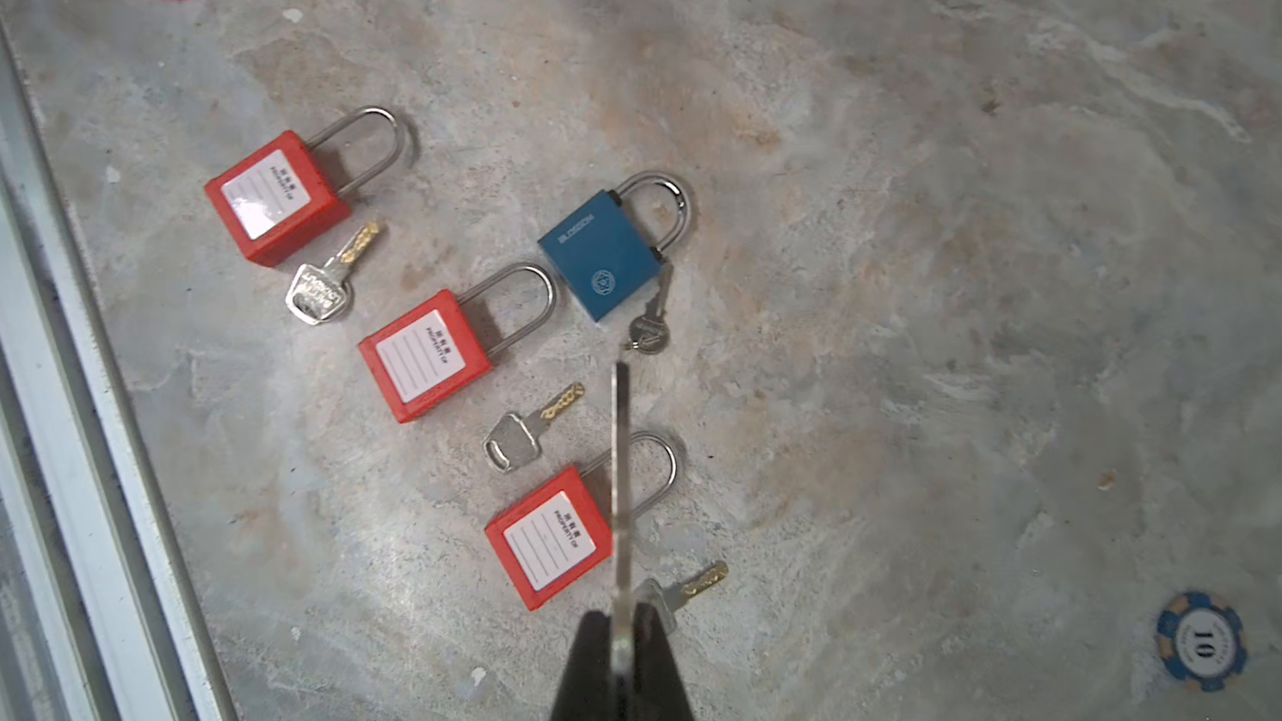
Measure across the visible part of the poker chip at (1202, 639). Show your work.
True size ≈ 3.9 cm
Opposite edges: (1178, 681), (1223, 604)
Size in pixels = √((1223 − 1178)² + (681 − 604)²) = 89 px
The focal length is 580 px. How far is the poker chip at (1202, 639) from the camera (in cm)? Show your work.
Distance = focal length × true size ÷ size in pixels = 580 × 3.9 ÷ 89 = 25.4 cm
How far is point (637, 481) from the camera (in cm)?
26.8
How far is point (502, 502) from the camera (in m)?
0.266
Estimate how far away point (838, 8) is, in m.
0.295
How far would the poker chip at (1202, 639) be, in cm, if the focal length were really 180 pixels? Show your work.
Distance = focal length × true size ÷ size in pixels = 180 × 3.9 ÷ 89 = 7.9 cm
